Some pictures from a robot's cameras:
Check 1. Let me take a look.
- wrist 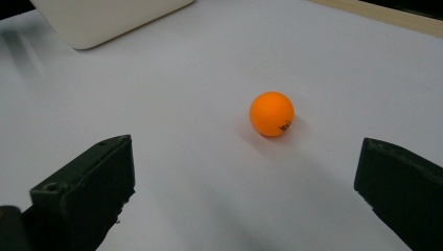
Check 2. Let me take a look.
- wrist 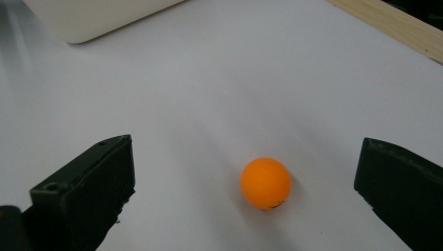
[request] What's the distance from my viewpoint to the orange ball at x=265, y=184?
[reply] 17.1 centimeters.
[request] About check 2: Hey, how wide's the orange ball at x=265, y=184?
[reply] 4.0 centimeters.
